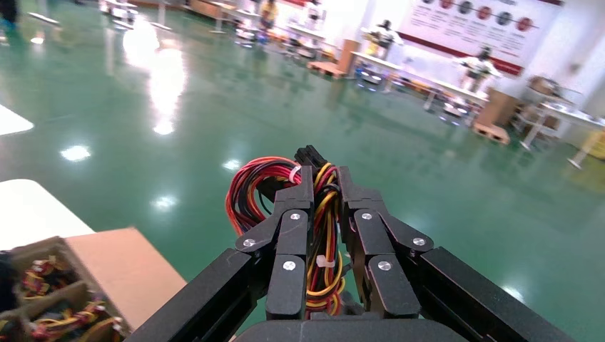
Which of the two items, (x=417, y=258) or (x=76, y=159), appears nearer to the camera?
(x=417, y=258)

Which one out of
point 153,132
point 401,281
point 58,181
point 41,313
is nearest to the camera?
point 401,281

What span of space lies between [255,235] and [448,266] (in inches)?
2.37

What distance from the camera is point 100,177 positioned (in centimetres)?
183.5

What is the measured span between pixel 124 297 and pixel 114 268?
7.0 cm

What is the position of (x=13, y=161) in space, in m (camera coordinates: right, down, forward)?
(-1.650, -0.074, 1.751)

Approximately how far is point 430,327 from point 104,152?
241.8 cm

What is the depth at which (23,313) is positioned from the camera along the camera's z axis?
1.389 ft

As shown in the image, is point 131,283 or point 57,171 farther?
point 57,171

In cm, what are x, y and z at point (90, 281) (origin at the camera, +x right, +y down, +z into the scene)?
(-33.9, 17.0, 48.9)

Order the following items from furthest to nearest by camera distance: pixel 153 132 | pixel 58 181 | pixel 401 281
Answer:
1. pixel 153 132
2. pixel 58 181
3. pixel 401 281

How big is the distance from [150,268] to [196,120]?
245.2 cm

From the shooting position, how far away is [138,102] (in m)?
2.801

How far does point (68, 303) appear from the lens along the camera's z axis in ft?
1.526

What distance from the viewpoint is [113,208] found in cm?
166.4

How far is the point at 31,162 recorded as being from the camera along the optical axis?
5.854 feet

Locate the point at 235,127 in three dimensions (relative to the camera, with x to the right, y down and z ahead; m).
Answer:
(-0.648, -0.447, 2.937)

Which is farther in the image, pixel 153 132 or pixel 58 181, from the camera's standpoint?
pixel 153 132

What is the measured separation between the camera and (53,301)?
1.485 ft

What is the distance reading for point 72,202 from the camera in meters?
1.618

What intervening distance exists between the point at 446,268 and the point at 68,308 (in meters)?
0.573

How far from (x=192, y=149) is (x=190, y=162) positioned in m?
0.192

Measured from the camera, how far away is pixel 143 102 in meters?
2.807
